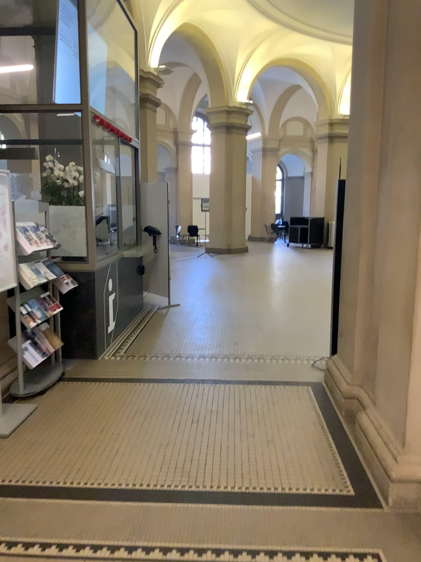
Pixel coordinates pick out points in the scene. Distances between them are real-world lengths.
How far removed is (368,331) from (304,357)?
69.6 inches

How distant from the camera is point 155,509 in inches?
94.1

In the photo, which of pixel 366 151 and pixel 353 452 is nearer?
pixel 353 452

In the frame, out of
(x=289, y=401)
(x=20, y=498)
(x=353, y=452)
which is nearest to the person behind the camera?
(x=20, y=498)

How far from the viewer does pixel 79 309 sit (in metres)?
4.71

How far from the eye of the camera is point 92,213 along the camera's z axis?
466 centimetres

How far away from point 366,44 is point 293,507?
9.82ft

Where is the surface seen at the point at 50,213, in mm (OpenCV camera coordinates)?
(-1608, -624, 4672)

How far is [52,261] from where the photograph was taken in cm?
454

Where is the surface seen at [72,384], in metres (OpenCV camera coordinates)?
(-1.21, 0.97, 4.09)

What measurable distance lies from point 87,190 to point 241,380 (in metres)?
2.36

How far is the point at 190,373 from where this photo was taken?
4383 millimetres

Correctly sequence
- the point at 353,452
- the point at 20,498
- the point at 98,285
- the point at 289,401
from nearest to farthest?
the point at 20,498 → the point at 353,452 → the point at 289,401 → the point at 98,285

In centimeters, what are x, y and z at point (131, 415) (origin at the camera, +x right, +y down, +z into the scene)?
(-59, 106, 351)

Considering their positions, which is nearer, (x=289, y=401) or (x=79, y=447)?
(x=79, y=447)

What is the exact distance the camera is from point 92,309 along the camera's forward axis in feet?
15.5

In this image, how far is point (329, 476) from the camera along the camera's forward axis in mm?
2699

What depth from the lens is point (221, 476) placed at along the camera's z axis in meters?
2.71

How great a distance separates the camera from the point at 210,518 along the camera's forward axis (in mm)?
2330

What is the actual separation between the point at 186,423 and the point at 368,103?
2.60 metres

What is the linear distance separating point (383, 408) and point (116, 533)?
1.61m

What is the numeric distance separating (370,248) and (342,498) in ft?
4.89

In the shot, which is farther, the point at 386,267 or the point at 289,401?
the point at 289,401
